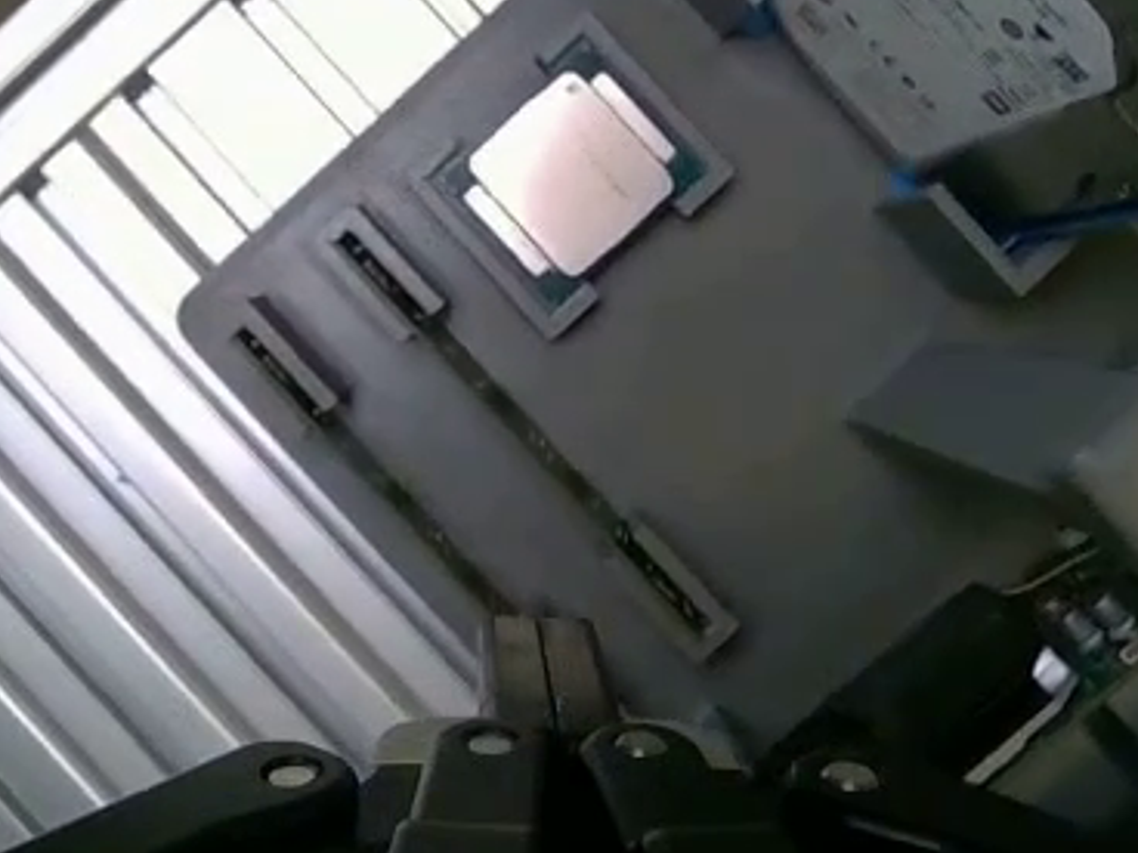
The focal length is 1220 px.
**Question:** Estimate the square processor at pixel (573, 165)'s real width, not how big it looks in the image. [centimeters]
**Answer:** 4.7 cm.

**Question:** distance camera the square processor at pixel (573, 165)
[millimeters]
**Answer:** 312 mm.

